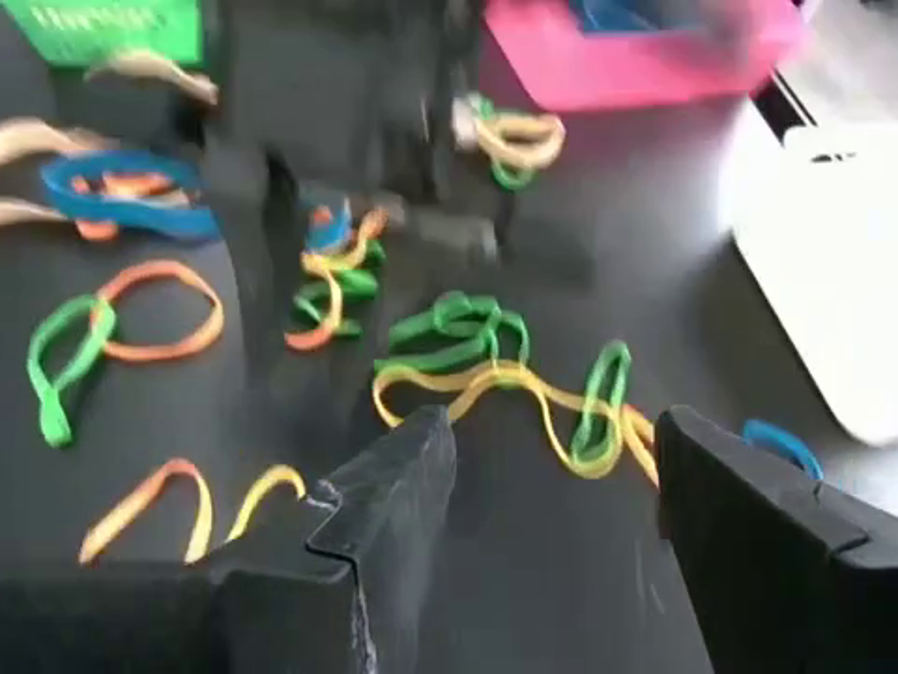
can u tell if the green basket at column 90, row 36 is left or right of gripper Left.
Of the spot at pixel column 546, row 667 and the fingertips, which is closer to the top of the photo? The fingertips.
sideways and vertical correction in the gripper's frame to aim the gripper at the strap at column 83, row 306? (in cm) Left: 22.2 centimetres and down: 3.8 centimetres.
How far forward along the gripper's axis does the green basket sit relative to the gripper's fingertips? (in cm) 31.7 centimetres.
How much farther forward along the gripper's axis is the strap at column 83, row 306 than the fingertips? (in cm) 19.1 centimetres.
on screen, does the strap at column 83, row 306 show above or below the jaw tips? Above.
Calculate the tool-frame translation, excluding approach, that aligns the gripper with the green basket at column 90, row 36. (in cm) Left: 26.8 centimetres and up: 9.6 centimetres.
